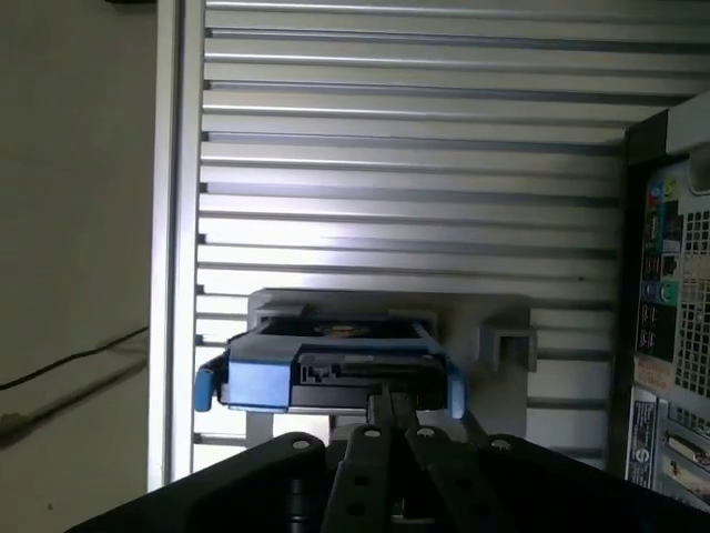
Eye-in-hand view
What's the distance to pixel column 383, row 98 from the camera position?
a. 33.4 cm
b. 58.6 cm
a
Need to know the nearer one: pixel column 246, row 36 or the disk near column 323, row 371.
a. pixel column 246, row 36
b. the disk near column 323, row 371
b
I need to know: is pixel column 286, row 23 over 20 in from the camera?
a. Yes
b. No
b
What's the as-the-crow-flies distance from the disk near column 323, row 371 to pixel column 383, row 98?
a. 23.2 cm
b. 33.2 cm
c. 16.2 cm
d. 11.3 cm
a
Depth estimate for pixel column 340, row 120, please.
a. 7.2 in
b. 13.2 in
b
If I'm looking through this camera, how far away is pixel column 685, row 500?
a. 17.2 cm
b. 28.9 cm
b
